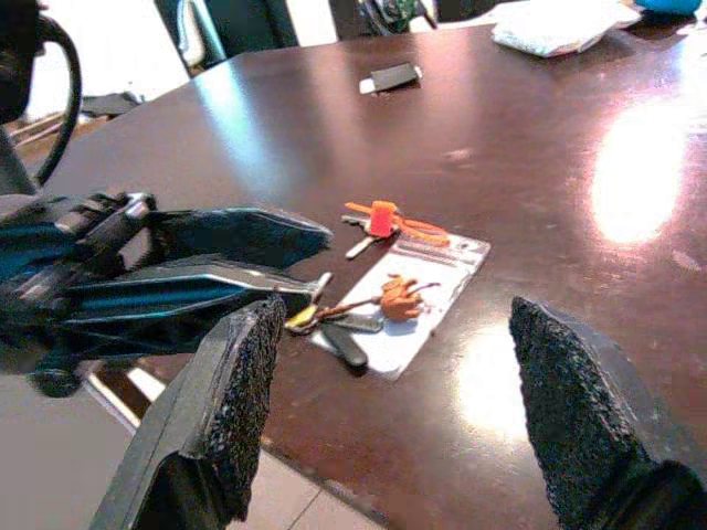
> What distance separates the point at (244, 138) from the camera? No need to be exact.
0.59 m
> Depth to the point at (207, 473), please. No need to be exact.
0.07 m
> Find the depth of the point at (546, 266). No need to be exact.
0.26 m
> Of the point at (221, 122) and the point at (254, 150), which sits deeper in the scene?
the point at (221, 122)
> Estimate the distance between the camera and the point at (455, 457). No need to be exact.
0.18 m
